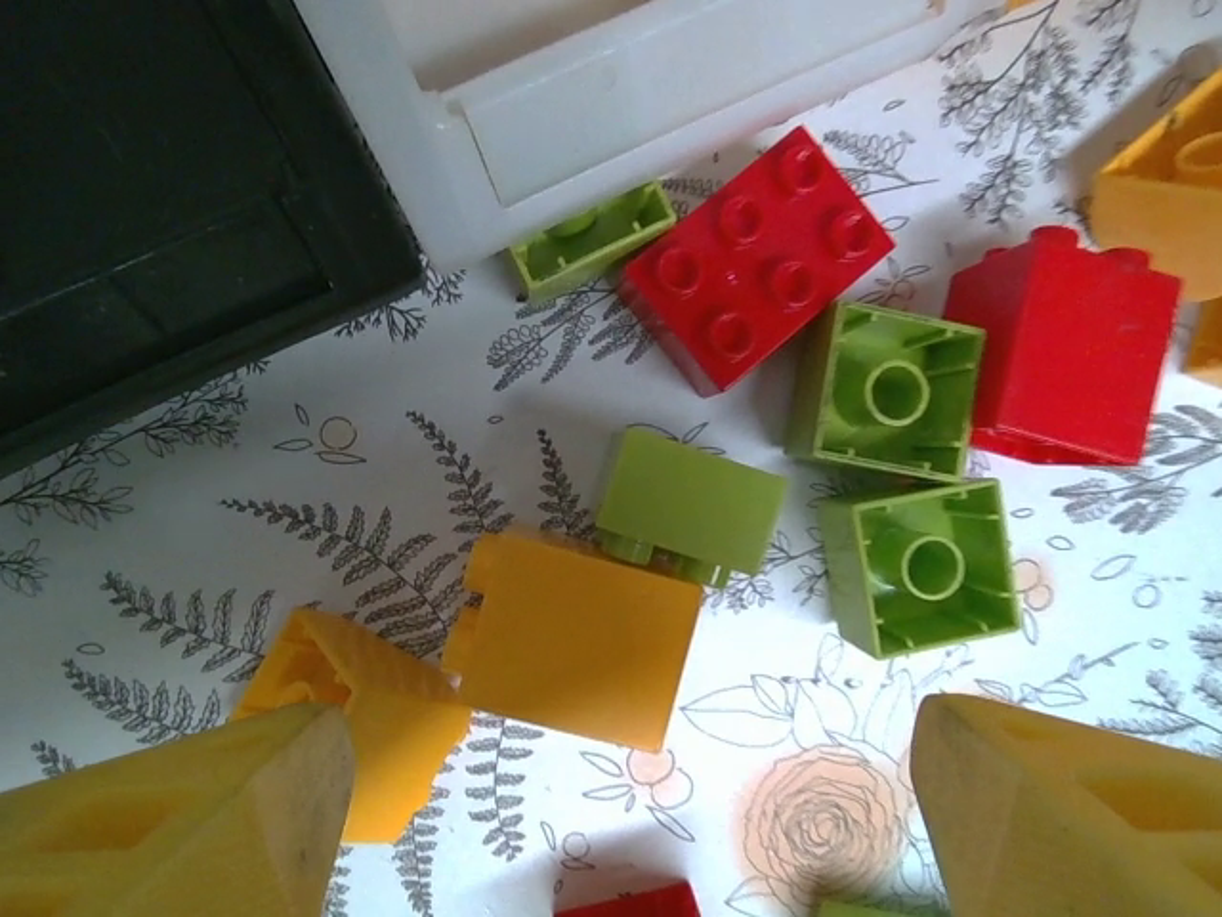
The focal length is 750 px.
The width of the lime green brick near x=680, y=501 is 3.1 centimeters.
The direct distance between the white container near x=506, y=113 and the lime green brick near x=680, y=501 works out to 7.1 centimeters.
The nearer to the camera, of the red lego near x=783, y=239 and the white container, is the white container.
